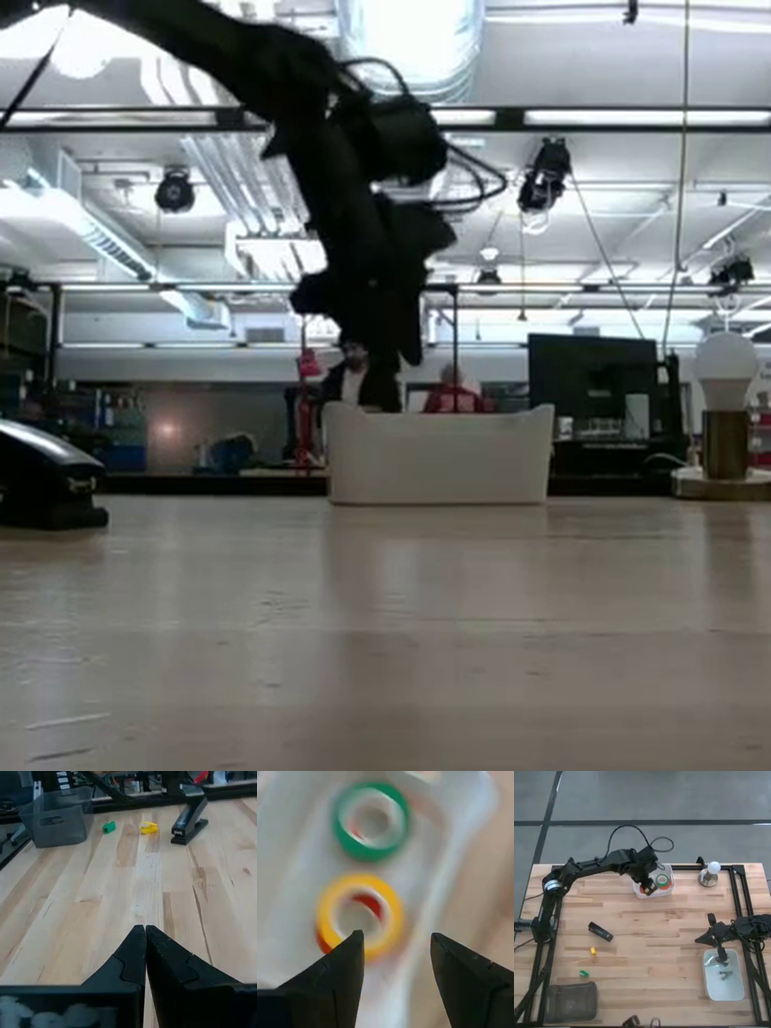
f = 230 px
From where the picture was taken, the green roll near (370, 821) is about 24.1 cm away.
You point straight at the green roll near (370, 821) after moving 1.8 cm to the left and 5.2 cm up.
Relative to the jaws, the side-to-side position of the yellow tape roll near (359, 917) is 2.9 cm to the left.
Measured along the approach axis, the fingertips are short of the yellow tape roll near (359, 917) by 11.6 cm.
